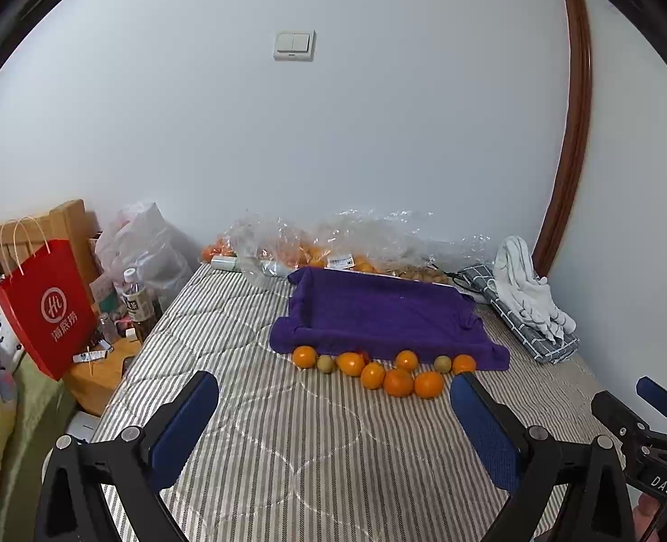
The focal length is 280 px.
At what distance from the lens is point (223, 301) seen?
485 millimetres

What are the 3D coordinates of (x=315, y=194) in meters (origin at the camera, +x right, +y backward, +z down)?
(-0.043, -0.660, -0.186)

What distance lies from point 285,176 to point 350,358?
461mm

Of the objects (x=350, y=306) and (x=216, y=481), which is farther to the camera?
(x=350, y=306)

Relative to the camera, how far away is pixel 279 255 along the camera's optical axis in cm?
58.6

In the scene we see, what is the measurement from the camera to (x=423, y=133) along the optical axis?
0.59 metres

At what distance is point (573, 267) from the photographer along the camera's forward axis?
0.60 meters

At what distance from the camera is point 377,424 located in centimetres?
29.6

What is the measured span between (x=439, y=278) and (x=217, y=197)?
0.59 m

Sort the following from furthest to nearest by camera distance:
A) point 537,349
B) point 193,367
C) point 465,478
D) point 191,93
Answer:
point 191,93 → point 537,349 → point 193,367 → point 465,478

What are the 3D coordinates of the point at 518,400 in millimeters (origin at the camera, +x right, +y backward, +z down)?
(297, -340, 201)

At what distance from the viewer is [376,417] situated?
30.5cm

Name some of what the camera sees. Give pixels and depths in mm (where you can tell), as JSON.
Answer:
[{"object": "red paper bag", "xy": [45, 306]}, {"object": "white towel", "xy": [530, 297], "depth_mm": 500}, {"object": "purple towel", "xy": [376, 310], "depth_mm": 517}]

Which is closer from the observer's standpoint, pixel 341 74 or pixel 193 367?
pixel 193 367

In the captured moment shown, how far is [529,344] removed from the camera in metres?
0.45

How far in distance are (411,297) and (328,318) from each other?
0.20m

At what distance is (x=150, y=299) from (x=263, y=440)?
0.45 m

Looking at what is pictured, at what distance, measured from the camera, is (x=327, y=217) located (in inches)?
27.01
